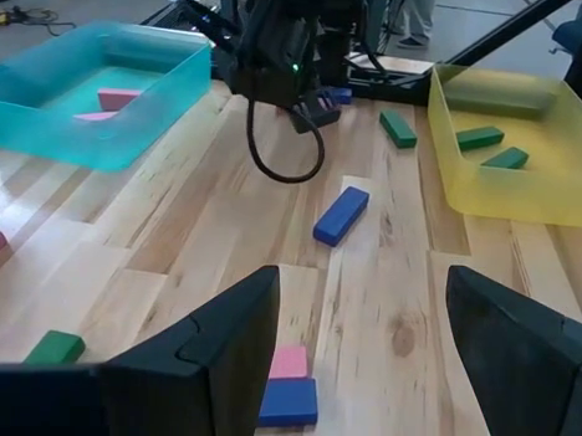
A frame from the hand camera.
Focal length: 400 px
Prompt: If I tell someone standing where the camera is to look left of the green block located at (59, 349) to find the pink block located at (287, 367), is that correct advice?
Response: No

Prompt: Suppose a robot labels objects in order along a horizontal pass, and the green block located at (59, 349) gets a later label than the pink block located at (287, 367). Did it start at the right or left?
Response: Right

